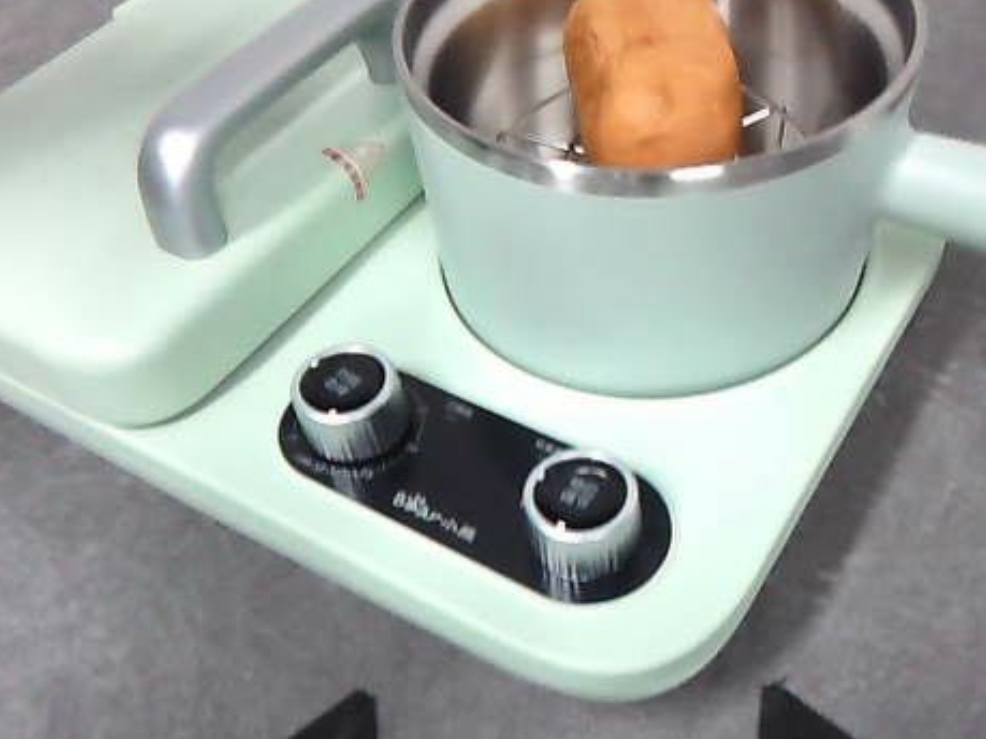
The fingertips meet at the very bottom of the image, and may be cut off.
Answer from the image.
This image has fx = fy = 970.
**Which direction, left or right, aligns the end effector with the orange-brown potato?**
right

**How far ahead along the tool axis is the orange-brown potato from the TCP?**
around 21 centimetres

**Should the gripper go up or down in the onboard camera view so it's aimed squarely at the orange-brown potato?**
up

